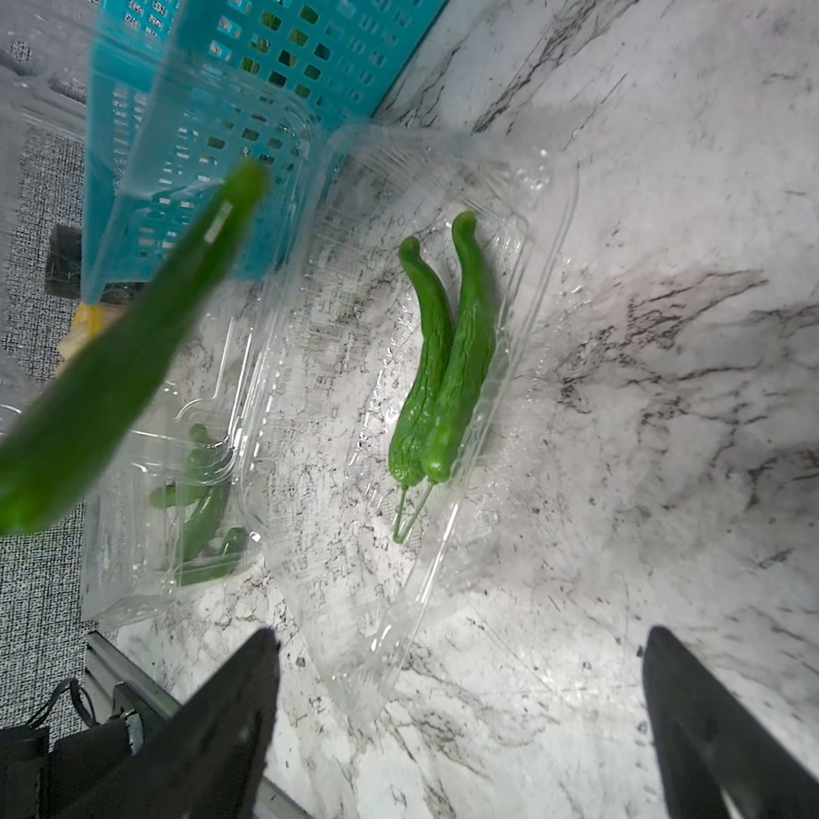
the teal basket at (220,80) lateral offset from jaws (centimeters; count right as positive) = -11.1
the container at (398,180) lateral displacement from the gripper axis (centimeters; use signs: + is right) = -3.6
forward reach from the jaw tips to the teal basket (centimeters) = 18.4
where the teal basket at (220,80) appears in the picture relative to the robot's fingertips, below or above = above
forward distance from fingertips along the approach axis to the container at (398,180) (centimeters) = 21.2
